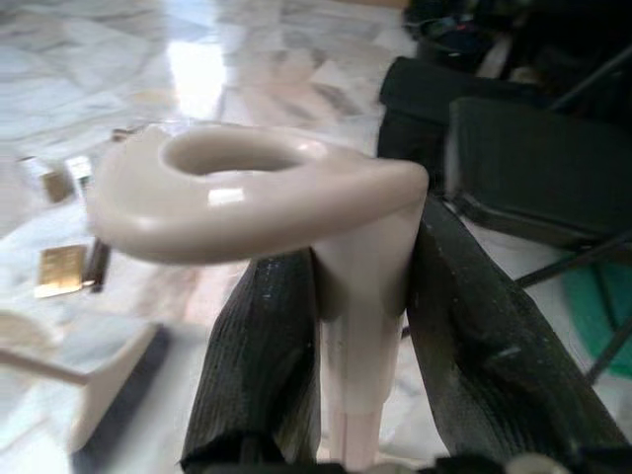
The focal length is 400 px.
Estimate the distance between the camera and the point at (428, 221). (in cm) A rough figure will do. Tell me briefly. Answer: Approximately 7 centimeters.
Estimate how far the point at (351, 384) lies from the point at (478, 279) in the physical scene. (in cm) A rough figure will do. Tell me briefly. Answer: Estimated: 6 centimeters.
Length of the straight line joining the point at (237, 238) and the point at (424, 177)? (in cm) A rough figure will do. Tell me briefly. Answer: Close to 3 centimeters.
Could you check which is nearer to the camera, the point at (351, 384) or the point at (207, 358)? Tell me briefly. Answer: The nearer one is the point at (207, 358).
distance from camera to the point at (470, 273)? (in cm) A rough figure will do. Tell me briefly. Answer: About 6 centimeters.
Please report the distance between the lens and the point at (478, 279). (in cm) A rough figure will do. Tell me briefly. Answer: Depth: 6 centimeters.
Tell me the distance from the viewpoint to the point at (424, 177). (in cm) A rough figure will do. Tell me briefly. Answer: It's roughly 7 centimeters from the lens.
